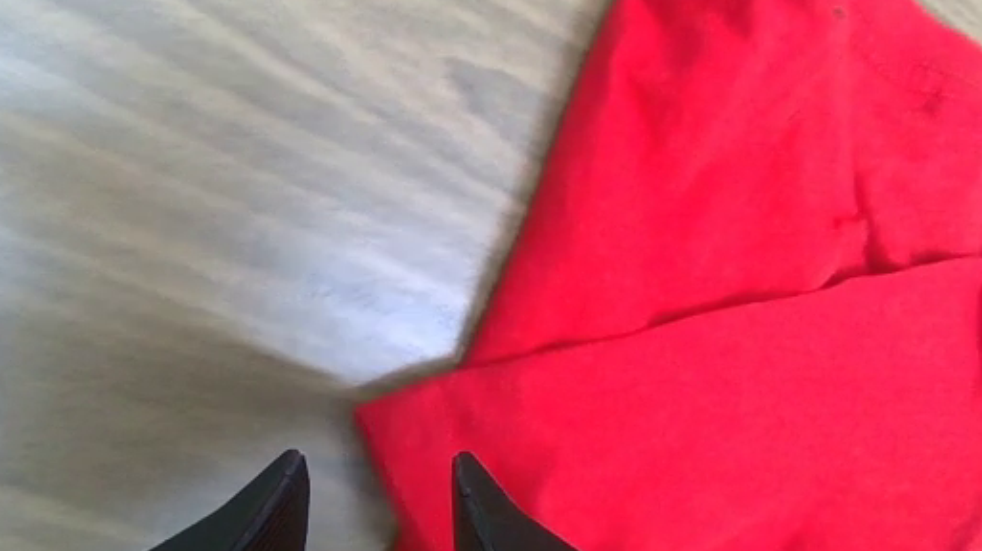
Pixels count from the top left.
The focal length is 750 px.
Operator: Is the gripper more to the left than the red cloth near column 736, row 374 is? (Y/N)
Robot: Y.
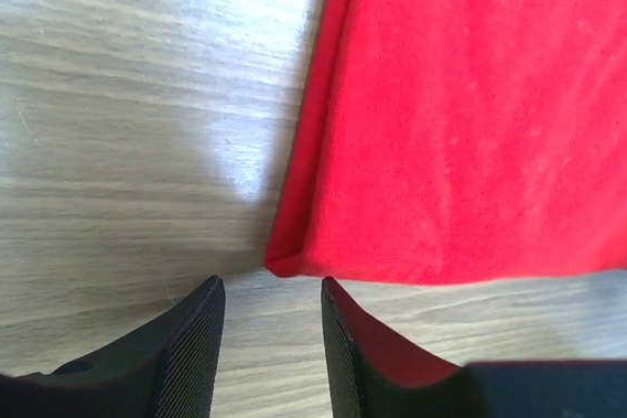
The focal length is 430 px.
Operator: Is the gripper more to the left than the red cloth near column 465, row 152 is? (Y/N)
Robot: Y.
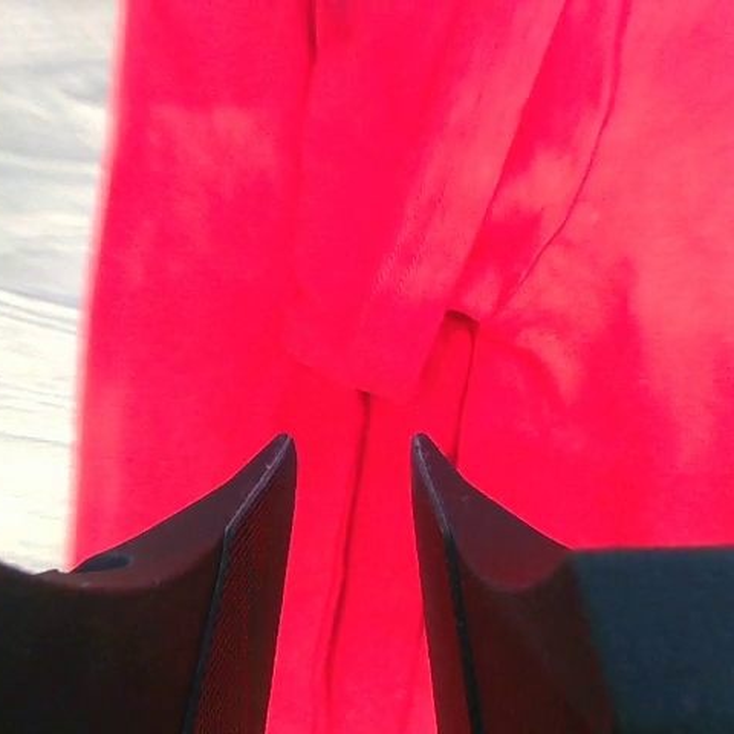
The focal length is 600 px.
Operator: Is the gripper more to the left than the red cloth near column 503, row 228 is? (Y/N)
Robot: Y.
